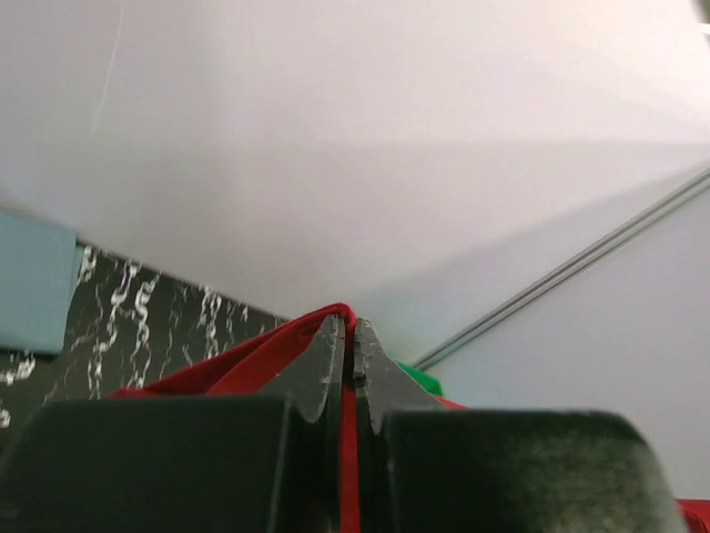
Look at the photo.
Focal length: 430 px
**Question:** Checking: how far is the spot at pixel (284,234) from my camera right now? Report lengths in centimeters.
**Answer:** That's 83.6 centimeters.

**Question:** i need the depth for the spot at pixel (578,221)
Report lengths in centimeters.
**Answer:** Roughly 93.9 centimeters.

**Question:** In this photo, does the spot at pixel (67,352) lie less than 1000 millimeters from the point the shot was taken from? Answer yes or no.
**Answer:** Yes

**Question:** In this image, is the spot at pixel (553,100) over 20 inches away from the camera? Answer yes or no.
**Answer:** Yes

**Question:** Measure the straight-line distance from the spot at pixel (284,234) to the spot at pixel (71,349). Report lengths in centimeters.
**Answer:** Around 39.6 centimeters.

